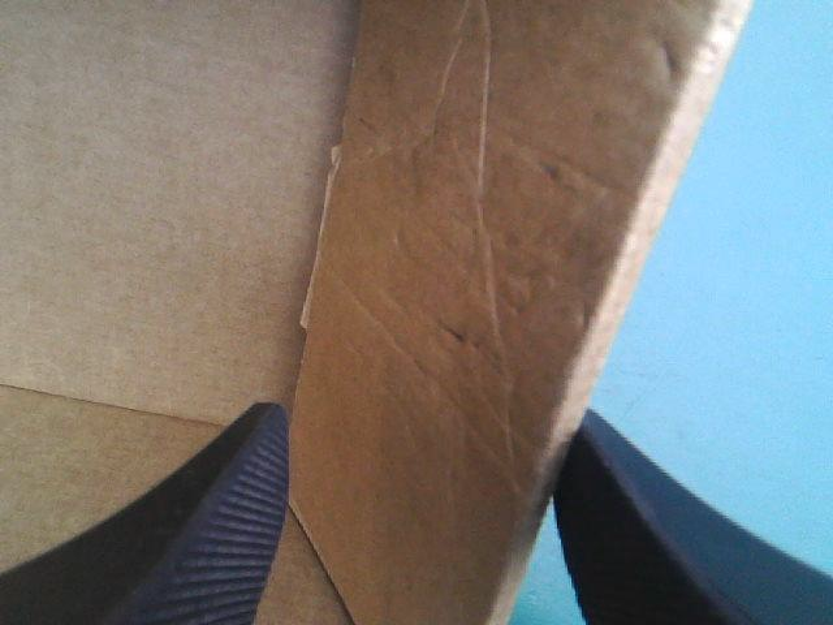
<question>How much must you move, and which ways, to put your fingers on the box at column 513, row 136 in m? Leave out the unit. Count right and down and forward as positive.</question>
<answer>[0.017, -0.057, 0.018]</answer>
